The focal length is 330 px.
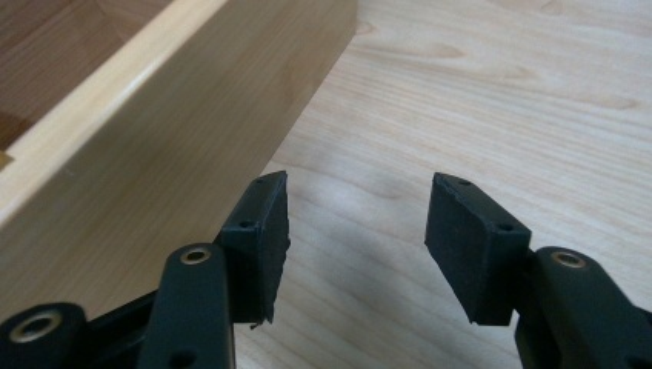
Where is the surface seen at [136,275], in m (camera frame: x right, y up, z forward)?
(-0.053, -0.025, 0.093)

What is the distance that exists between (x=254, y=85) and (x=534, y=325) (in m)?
0.102

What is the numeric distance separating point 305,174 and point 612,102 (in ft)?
0.496

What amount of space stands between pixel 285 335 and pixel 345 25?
0.476 feet

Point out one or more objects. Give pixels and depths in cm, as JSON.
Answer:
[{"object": "box wall", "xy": [156, 146], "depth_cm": 8.4}]

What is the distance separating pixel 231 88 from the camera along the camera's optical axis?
10.3 cm

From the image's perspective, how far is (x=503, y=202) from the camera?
136mm

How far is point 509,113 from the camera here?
0.517 feet

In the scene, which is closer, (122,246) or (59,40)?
(122,246)

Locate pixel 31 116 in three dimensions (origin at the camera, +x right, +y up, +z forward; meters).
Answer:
(-0.114, 0.027, 0.129)

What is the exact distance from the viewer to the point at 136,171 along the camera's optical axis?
0.081 m

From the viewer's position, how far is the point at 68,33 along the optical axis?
128 mm

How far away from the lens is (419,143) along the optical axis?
5.93 inches

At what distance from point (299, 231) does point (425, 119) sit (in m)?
0.080

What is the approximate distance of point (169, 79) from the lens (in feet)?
0.260

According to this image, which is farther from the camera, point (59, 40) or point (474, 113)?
point (474, 113)

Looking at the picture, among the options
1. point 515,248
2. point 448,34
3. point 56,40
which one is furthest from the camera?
point 448,34

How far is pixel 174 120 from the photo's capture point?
3.40 inches
